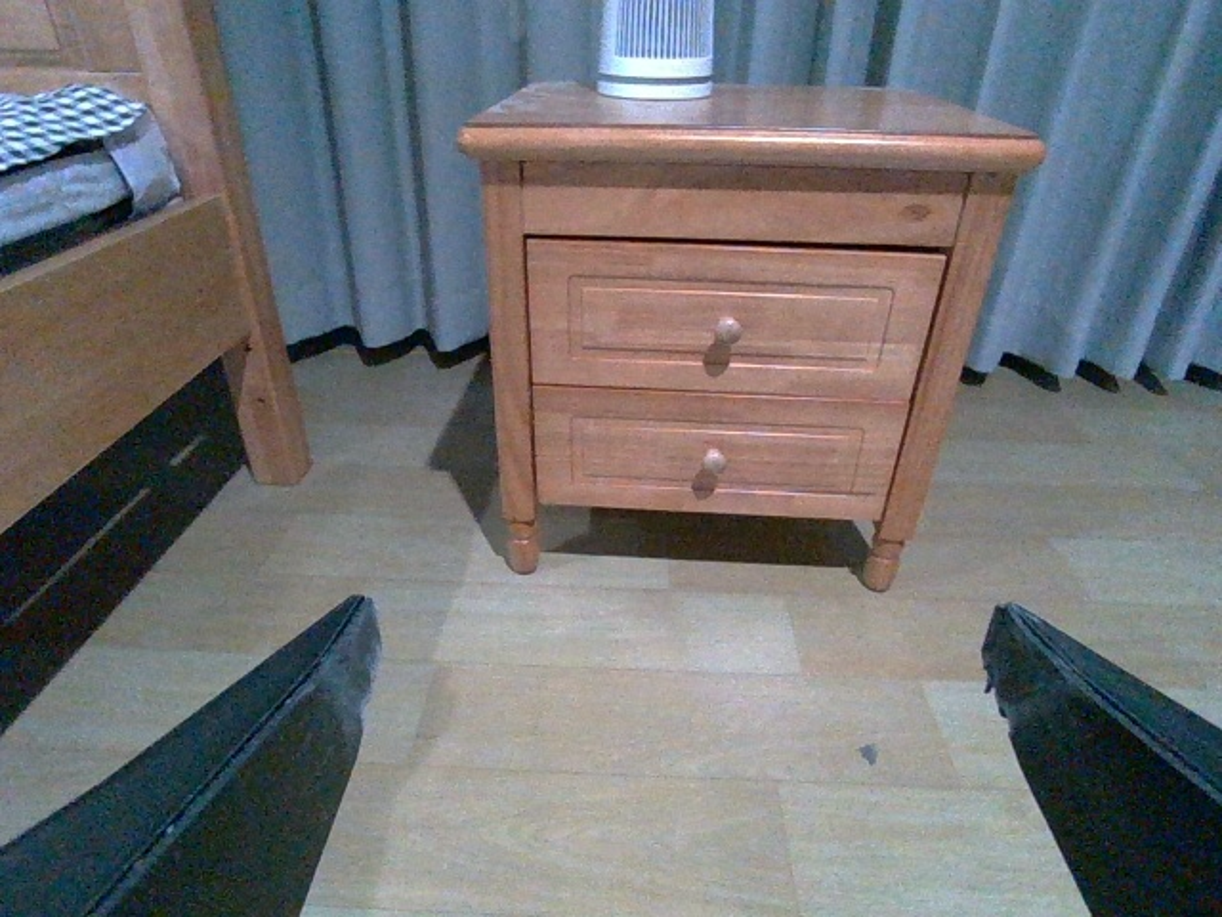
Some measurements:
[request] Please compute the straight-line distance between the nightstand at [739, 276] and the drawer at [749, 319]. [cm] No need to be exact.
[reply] Approximately 4 centimeters.
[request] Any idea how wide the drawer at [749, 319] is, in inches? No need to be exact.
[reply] 5 inches
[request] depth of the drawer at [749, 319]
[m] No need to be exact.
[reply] I'd estimate 0.68 meters.
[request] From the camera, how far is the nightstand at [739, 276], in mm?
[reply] The depth is 664 millimeters.
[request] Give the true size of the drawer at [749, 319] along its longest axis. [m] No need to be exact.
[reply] Somewhere around 0.36 meters.
